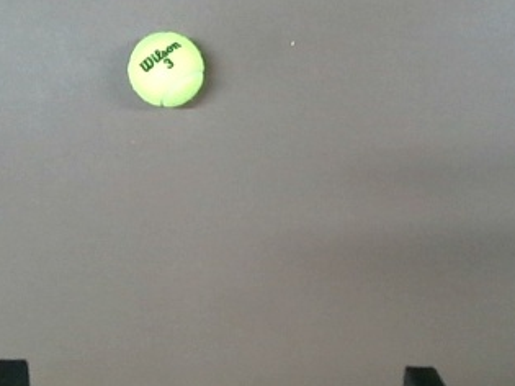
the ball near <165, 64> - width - 2.6 inches
